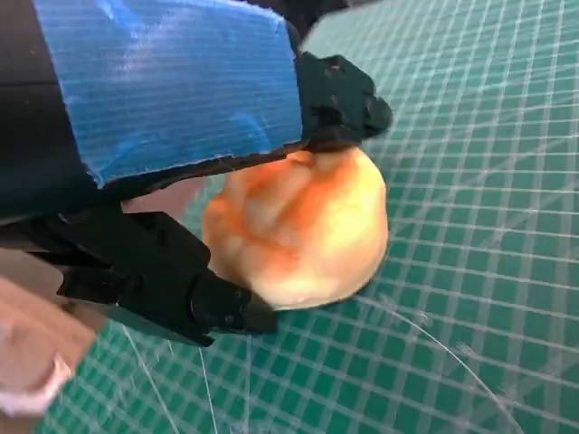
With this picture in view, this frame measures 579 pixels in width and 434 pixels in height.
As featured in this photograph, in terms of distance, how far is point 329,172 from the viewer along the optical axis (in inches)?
5.00

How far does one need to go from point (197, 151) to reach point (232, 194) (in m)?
0.078

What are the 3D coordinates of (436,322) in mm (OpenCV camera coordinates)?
(50, 35, 120)

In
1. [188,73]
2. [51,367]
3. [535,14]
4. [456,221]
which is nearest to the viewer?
[188,73]

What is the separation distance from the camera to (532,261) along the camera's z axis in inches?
4.66

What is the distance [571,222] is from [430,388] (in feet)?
0.246

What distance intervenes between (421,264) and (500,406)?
2.04 inches

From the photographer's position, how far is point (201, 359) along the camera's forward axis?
0.501ft

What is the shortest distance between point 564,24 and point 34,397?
2.326 ft

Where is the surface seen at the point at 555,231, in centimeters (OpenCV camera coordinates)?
(9.2, 0.4, 12.1)

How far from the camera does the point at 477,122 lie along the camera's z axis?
169 mm

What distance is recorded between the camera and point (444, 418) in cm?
10.2

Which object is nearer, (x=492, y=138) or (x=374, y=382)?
(x=374, y=382)

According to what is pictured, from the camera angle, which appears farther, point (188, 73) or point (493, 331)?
point (493, 331)

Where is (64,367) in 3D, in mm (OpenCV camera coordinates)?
(-346, 230, 543)

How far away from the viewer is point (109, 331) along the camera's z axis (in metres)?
0.189

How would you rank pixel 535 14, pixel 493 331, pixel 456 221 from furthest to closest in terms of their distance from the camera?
1. pixel 535 14
2. pixel 456 221
3. pixel 493 331

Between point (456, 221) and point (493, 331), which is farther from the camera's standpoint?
point (456, 221)

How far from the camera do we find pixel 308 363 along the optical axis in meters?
0.131

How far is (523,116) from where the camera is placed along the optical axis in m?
0.159

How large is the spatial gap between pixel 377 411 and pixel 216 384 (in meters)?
0.065

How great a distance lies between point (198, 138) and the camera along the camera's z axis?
6.3cm

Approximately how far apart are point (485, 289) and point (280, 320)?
0.254ft
